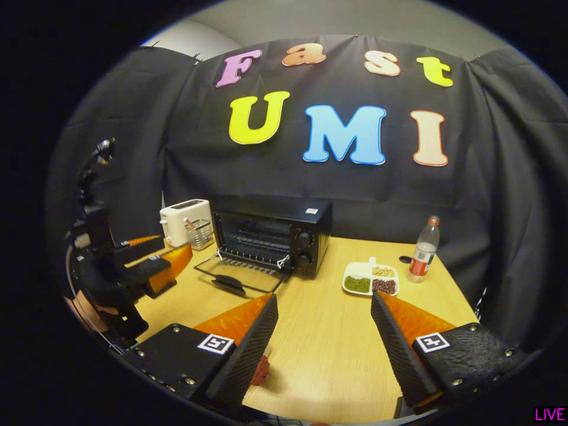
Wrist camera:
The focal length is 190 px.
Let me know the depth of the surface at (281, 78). Around 72.6 centimetres.
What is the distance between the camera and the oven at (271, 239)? Somewhere near 63.0 centimetres.
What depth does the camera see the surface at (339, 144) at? About 68.9 centimetres.
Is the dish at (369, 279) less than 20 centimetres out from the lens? no
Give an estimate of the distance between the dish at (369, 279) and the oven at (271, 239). Roughly 34.4 centimetres in a straight line.
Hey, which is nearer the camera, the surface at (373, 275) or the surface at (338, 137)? It looks like the surface at (373, 275) is nearer.
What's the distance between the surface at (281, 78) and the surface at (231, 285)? Straight line: 99.3 centimetres.
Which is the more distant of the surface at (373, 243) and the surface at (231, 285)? Looks like the surface at (373, 243).
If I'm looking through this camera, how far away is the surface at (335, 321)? 31.4 centimetres.
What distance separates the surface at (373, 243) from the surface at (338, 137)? Around 49.8 centimetres, point to point.
